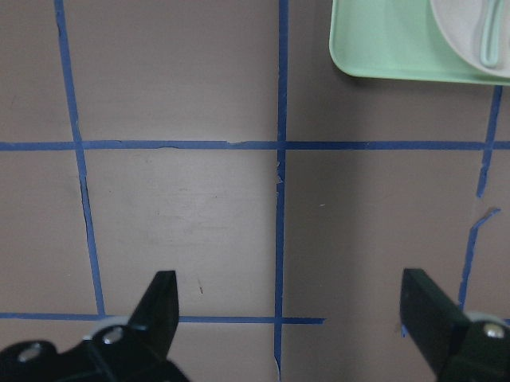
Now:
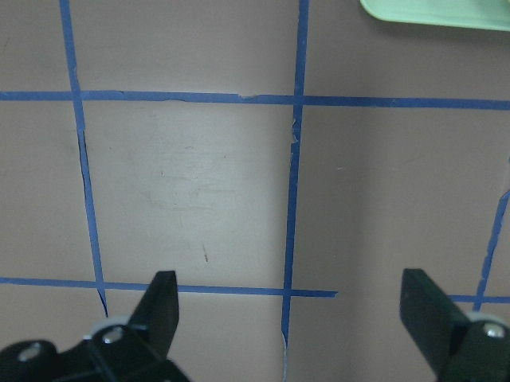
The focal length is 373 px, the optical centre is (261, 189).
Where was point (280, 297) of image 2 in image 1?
[272, 325]
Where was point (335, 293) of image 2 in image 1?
[324, 320]
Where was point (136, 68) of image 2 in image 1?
[133, 120]
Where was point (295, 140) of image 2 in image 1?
[280, 181]
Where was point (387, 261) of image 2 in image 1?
[370, 288]
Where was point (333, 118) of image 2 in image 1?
[314, 161]
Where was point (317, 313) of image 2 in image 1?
[307, 339]
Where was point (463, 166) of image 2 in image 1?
[435, 200]
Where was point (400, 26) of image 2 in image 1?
[370, 78]
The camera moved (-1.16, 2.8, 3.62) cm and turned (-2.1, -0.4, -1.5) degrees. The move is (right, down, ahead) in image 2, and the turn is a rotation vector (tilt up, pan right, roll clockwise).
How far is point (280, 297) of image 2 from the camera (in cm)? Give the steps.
In image 1: (272, 325)
Lens distortion: small
Corrected for the turn = (272, 325) rotated by (2.1, 0.4, 1.5) degrees = (271, 310)
Shift in y = 310 - 297 = 13 px
Pixels from centre = 310 - 189 = 121 px
Depth = (focal length * move down - pixels from centre * move ahead) / shift = (373 * 2.8 - 121 * 3.62) / 13 = (1044.4 - 438.02) / 13 = 606.38 / 13 = 46.6 cm
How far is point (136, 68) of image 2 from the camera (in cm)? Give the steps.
In image 1: (133, 120)
Lens distortion: small
Corrected for the turn = (133, 120) rotated by (2.1, 0.4, 1.5) degrees = (137, 103)
Shift in y = 103 - 68 = 35 px
Pixels from centre = 103 - 189 = -86 px
Depth = (focal length * move down - pixels from centre * move ahead) / shift = (373 * 2.8 - (-86) * 3.62) / 35 = (1044.4 - (-311.32)) / 35 = 1355.72 / 35 = 38.7 cm
